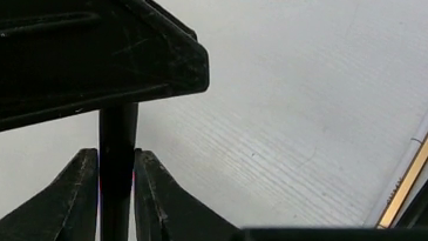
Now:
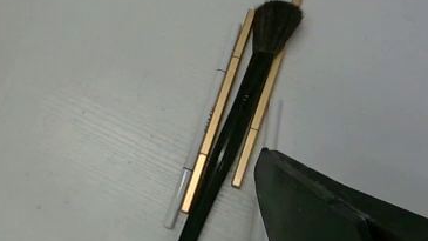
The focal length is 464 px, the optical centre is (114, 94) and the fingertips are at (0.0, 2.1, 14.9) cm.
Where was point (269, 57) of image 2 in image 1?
out of view
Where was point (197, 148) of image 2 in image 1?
[376, 219]
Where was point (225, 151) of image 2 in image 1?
[412, 228]
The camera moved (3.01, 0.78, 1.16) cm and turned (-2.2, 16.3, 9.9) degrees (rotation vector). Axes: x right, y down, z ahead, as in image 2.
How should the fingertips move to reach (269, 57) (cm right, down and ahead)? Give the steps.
Match in image 1: out of view, so can't triangulate
Estimated depth ≈ 31.1 cm
Right of the camera = (x - centre x) * depth / focal length = (269 - 114) * 31.1 / 464 = 10.4 cm
Down from the camera = (y - centre y) * depth / focal length = (57 - 94) * 31.1 / 464 = -2.5 cm
From the fingertips = (right, down, depth) - fingertips = (10.4, -2.5, 31.1) - (0.0, 2.1, 14.9) = (10.4, -4.6, 16.2) cm
Between the fingers? no
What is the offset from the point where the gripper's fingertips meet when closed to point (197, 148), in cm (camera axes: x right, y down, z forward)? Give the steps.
Match in image 1: (376, 219)
Lens distortion: small, but the parallax is too slight for a reliable depth
Estimated depth ≈ 31.0 cm
Right of the camera = (x - centre x) * depth / focal length = (197 - 114) * 31.0 / 464 = 5.5 cm
Down from the camera = (y - centre y) * depth / focal length = (148 - 94) * 31.0 / 464 = 3.6 cm
From the fingertips = (right, down, depth) - fingertips = (5.5, 3.6, 31.0) - (0.0, 2.1, 14.9) = (5.5, 1.5, 16.1) cm
Between the fingers? no
